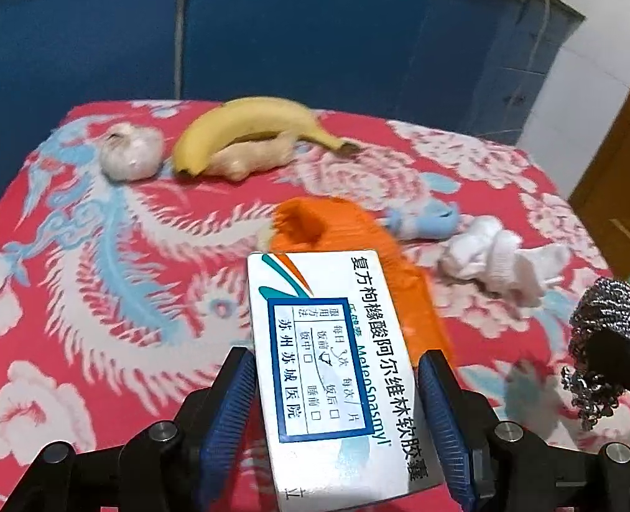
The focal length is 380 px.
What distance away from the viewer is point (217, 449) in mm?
81

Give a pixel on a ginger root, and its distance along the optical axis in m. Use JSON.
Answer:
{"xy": [244, 159], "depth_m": 0.288}

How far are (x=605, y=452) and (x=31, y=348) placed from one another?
251mm

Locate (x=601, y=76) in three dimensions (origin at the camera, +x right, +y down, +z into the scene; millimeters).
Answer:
(954, -615, 920)

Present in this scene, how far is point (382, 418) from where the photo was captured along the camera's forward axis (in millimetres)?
106

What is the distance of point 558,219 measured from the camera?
344 millimetres

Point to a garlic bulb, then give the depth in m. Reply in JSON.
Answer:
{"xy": [132, 153], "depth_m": 0.257}

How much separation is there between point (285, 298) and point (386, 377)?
0.042m

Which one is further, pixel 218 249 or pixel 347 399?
pixel 218 249

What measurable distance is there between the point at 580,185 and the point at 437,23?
86.6cm

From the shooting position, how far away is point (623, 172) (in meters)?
0.959

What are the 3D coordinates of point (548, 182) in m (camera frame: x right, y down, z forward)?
(0.283, -0.091, 0.400)

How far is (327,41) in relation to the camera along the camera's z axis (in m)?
0.573

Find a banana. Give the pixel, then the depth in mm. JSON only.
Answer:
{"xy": [250, 125], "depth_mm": 320}

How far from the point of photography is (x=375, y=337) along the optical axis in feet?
0.404

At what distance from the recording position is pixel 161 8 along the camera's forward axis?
392mm

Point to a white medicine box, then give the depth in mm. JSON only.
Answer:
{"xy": [331, 380], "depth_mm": 111}

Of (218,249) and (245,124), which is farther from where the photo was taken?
(245,124)

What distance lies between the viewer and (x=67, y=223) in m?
0.237

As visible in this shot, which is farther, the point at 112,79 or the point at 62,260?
the point at 112,79

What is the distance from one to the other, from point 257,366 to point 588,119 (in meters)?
1.424
